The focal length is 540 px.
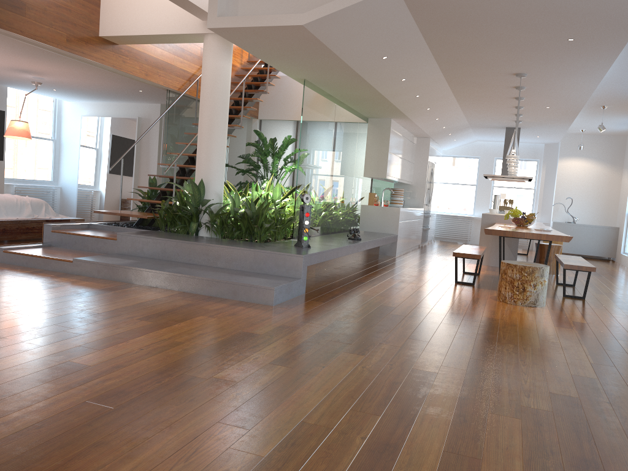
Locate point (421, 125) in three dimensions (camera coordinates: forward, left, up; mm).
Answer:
(9608, -1891, 1945)

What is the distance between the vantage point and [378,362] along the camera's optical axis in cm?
313

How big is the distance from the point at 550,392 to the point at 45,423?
2388mm

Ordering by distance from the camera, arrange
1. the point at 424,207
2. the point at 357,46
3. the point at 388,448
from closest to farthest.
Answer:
the point at 388,448 → the point at 357,46 → the point at 424,207

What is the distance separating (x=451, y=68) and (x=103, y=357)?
5.16 metres

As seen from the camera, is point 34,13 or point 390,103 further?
point 390,103

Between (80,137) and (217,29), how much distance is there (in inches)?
271

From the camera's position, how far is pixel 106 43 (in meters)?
6.51

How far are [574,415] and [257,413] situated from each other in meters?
1.49

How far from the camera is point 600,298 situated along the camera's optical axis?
620 cm

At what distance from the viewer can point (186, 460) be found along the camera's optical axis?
1853 millimetres

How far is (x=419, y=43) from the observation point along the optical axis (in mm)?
5408

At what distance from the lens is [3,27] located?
5228 millimetres

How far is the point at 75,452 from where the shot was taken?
72.7 inches

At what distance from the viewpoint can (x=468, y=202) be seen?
13.6 m

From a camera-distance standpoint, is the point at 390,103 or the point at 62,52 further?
the point at 390,103

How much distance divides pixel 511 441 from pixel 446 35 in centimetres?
403

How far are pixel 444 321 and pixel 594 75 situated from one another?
3753 mm

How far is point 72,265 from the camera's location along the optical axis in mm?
5137

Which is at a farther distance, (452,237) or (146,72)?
(452,237)

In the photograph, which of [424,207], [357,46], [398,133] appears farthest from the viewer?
[424,207]

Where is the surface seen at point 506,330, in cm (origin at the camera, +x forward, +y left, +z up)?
(423, -150, -74)

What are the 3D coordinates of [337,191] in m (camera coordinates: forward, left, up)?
(7.97, -0.35, 0.64)
